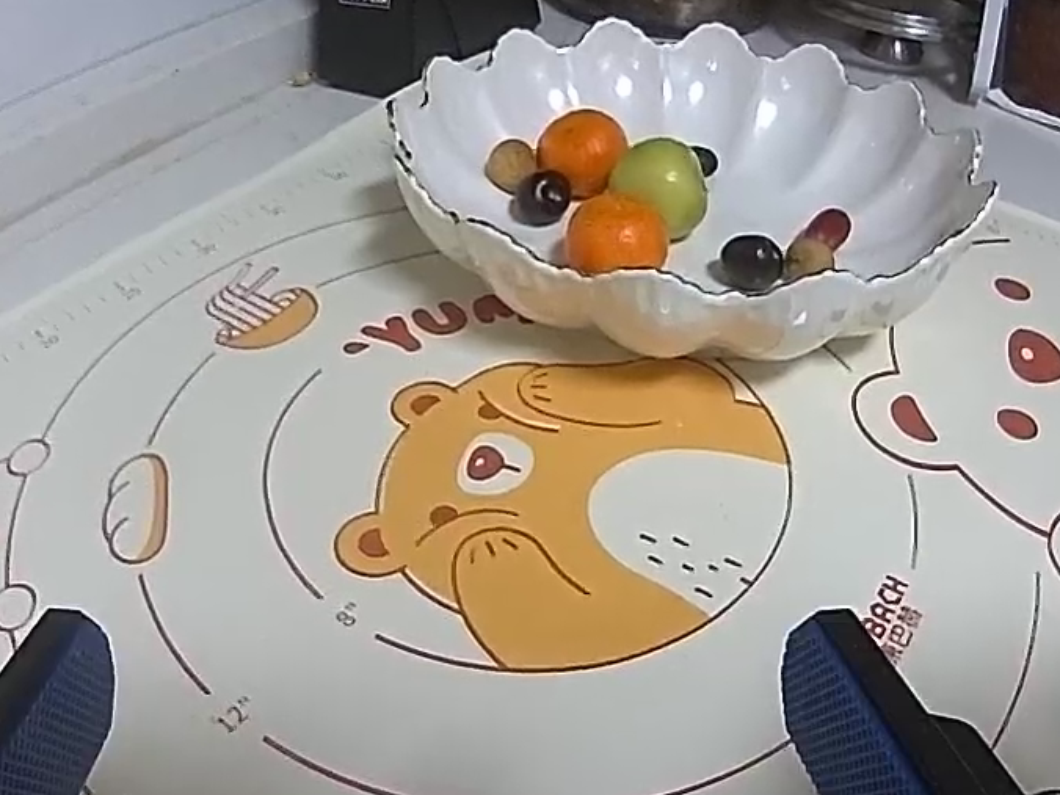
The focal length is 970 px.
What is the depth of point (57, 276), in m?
0.47
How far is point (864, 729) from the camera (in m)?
0.09
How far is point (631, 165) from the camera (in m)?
0.44
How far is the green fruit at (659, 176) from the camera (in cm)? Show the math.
Physical span ≈ 4.7 cm
Opposite edges: (625, 150), (704, 212)
Span in pixels = √((704 − 625)² + (212 − 150)²) = 100 px
Distance from the camera = focal length × physical span / span in pixels = 970 × 4.7 / 100 = 45.6 cm
